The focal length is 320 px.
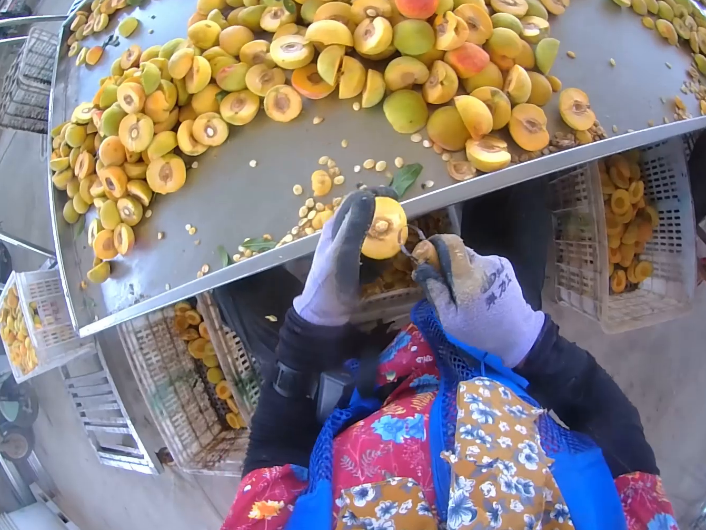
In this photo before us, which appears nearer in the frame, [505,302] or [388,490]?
[388,490]

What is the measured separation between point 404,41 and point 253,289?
1.478 ft

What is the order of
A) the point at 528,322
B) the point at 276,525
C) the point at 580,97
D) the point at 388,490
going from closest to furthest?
the point at 388,490
the point at 276,525
the point at 528,322
the point at 580,97

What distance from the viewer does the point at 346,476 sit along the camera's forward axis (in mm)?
234

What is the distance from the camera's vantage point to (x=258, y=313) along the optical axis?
1.704 feet

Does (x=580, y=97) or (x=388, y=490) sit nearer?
(x=388, y=490)

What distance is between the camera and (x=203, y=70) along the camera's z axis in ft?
1.293

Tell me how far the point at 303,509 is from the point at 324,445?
0.065 meters

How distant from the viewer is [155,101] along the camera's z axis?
401mm

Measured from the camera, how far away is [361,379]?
1.407 ft

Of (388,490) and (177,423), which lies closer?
(388,490)

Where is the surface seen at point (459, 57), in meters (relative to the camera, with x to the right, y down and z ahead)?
(0.150, -0.279, 0.354)

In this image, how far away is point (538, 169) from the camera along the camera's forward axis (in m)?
0.358

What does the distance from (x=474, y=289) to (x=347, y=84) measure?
32.0 cm

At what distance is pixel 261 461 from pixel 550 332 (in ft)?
1.092

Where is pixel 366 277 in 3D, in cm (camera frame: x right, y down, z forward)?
(3.8, 3.3, 88.0)

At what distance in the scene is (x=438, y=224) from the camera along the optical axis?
751 mm

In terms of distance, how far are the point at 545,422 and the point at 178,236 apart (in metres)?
0.587

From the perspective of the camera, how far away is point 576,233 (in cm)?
62.9

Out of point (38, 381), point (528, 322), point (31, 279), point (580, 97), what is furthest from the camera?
point (38, 381)

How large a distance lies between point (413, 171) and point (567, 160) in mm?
224

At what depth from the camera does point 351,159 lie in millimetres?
447

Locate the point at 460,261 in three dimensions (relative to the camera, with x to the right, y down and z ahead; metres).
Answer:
(0.095, -0.003, 0.271)
